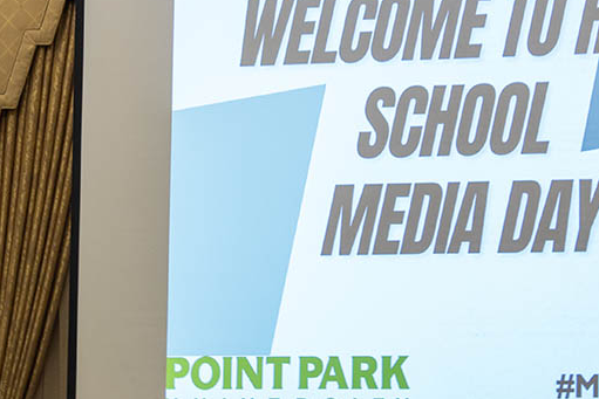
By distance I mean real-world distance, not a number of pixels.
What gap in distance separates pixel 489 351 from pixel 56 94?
3.03 m

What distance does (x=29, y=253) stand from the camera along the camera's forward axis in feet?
29.0

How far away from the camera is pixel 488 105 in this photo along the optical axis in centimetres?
785

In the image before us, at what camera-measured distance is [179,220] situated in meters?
8.20

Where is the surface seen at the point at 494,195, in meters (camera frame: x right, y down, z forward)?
(0.99, -0.02, 7.77)

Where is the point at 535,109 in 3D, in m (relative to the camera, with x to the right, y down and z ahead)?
(1.20, -0.46, 7.81)

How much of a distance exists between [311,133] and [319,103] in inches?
6.5

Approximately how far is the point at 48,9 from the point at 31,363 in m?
2.09

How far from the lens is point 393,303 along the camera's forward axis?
779 centimetres

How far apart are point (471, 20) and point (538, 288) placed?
1437mm

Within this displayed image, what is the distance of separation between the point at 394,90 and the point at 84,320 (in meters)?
2.08

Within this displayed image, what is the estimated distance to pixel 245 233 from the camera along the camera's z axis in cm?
809

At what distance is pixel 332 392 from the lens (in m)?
7.77

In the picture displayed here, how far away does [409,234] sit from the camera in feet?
25.7

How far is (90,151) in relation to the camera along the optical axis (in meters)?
8.32

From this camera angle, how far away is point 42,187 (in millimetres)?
8863

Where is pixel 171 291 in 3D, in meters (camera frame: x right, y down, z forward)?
(-0.69, 0.50, 8.12)

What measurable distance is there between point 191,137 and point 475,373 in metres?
2.00
